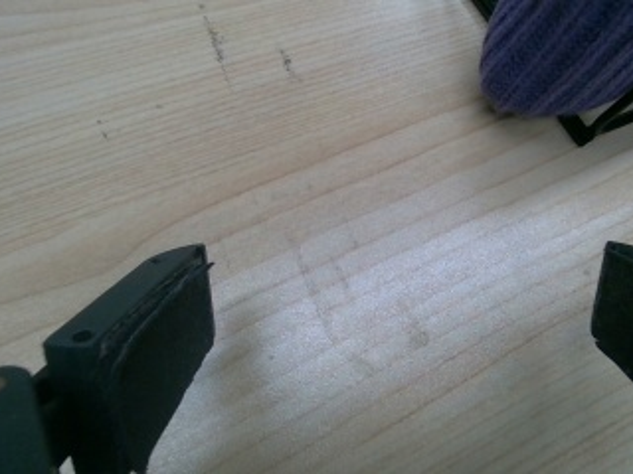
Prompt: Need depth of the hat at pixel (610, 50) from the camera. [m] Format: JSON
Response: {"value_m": 0.098}

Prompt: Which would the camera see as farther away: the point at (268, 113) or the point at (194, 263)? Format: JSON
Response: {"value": "point at (268, 113)"}

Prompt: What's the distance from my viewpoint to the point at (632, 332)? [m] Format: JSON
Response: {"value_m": 0.078}

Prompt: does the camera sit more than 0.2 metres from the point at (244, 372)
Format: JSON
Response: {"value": false}

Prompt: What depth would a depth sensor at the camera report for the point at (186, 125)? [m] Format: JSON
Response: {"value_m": 0.144}

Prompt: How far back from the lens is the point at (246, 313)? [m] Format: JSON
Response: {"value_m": 0.121}

